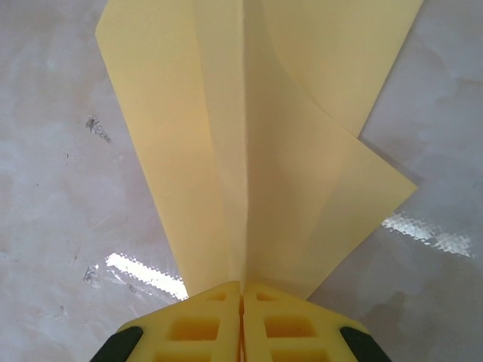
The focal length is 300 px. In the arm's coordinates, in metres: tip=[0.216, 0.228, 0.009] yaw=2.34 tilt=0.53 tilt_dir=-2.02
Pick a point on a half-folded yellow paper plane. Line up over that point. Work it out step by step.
Half-folded yellow paper plane: pixel (212, 151)
Going straight down, the gripper lands at: (246, 292)
Error right in the picture ≈ -0.011 m
Error up in the picture ≈ 0.047 m
Picture right, in the arm's axes = (cos(yaw), sin(yaw)) = (cos(2.34), sin(2.34)) = (-0.696, 0.718)
Picture up, in the arm's axes = (-sin(yaw), cos(yaw)) = (-0.718, -0.696)
Move = error right × picture right + error up × picture up = -0.011 × (-0.696, 0.718) + 0.047 × (-0.718, -0.696) = (-0.026, -0.041) m
Target = tip + move = (0.216, 0.228) + (-0.026, -0.041) = (0.190, 0.187) m
Length of the move = √((-0.026)² + (-0.041)²) = 0.049 m
Already lined up (within 0.02 m)? 0.049 ≥ 0.02, so no
